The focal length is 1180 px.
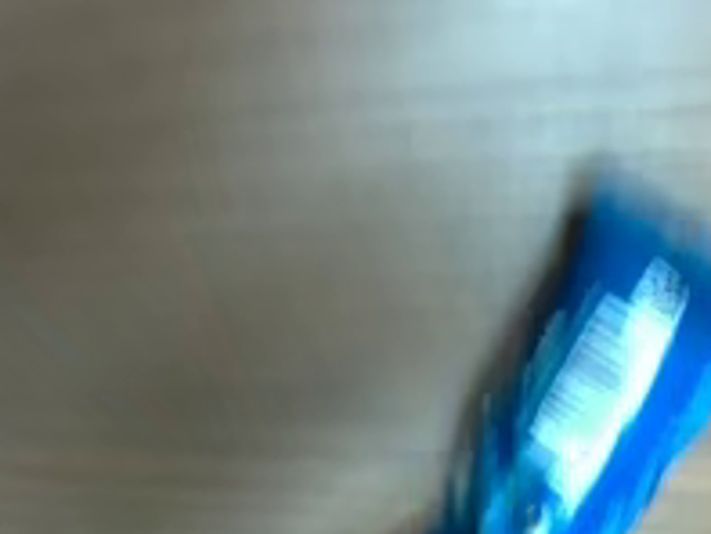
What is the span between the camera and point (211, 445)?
290 mm

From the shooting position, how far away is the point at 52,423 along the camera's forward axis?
0.950 feet

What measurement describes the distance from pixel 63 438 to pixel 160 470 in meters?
0.022

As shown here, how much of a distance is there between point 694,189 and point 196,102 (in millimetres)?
114

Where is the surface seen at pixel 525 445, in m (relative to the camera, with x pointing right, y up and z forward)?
(0.037, -0.039, 0.258)

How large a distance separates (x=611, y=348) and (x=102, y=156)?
118 millimetres

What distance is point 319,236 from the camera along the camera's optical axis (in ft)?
0.921

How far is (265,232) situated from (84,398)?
0.185ft

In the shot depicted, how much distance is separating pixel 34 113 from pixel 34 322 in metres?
0.046

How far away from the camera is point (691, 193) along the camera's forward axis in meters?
0.277

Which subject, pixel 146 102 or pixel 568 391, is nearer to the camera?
pixel 568 391

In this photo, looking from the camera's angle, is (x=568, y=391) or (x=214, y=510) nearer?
(x=568, y=391)

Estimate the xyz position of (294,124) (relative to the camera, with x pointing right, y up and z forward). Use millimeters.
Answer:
(-12, 31, 277)

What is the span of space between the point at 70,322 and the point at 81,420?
0.023 metres

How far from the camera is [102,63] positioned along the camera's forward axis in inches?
10.83

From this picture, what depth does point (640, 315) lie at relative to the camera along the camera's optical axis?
0.249m

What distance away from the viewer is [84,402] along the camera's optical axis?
0.947 ft

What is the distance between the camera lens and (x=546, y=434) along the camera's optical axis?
25.4 cm

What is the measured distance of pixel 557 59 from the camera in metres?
0.272

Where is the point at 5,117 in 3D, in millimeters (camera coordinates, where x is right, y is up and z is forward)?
(-71, 30, 277)
